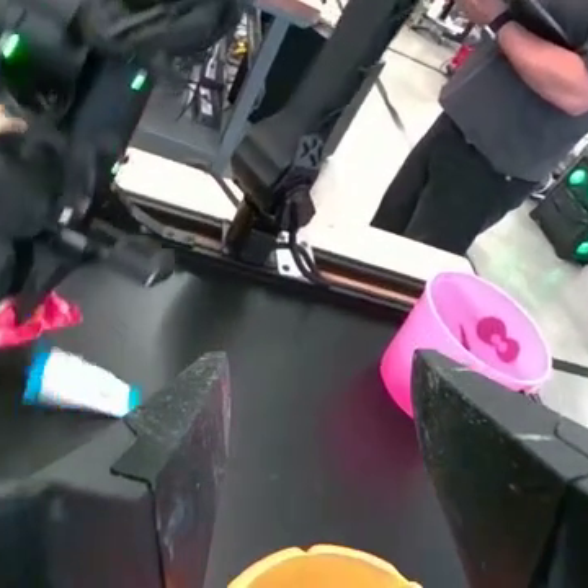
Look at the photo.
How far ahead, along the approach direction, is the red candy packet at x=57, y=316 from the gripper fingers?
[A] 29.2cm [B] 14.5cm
A

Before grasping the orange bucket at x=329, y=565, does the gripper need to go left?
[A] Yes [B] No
B

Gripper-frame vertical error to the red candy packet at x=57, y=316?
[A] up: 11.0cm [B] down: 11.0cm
B

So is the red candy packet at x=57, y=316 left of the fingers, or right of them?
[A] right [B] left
B

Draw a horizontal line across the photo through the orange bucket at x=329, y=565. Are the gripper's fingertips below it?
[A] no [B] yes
A

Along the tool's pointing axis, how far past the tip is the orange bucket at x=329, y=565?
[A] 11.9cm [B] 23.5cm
A

